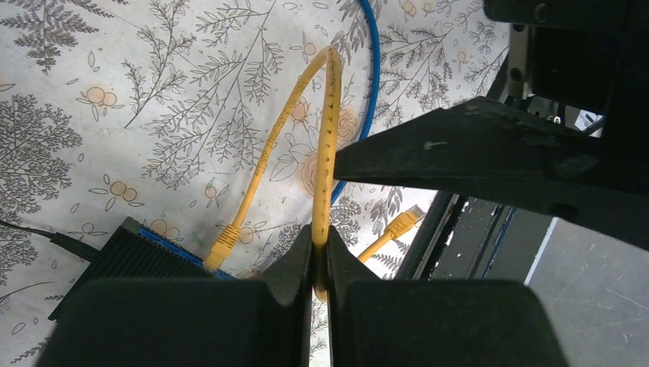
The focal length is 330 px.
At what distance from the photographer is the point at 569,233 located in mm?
379

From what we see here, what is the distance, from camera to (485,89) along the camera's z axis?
318 mm

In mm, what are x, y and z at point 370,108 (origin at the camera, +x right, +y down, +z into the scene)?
(37, -65, 273)

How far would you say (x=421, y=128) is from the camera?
0.129 meters

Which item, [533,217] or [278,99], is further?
[533,217]

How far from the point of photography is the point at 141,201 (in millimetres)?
223

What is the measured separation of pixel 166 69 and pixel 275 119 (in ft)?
0.265

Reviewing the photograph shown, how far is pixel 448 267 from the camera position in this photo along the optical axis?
1.056ft

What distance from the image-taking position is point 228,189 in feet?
0.795

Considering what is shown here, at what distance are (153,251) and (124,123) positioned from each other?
87mm

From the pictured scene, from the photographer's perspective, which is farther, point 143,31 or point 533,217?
point 533,217

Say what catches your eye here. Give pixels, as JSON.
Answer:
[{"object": "yellow cable", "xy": [331, 115]}]

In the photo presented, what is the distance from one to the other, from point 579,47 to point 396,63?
178mm

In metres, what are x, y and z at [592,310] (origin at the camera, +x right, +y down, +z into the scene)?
(0.336, 0.156, 0.410)

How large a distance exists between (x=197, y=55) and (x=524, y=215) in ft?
1.138

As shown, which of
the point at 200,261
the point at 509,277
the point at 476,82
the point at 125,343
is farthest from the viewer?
the point at 509,277

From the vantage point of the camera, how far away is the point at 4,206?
7.75 inches

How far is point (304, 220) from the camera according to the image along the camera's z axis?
0.266 m
